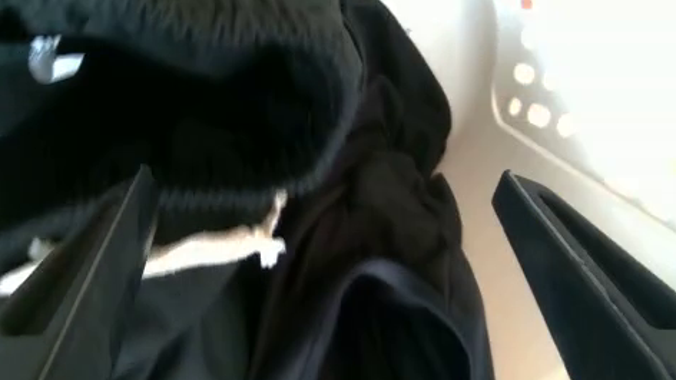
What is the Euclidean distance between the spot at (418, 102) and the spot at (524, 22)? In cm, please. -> 11.7cm
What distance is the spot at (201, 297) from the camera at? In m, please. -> 0.188m
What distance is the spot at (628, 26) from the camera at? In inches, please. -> 14.2in
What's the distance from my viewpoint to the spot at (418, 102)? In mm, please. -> 465mm
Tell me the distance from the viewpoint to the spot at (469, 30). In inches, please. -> 18.9in
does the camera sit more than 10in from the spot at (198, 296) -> no
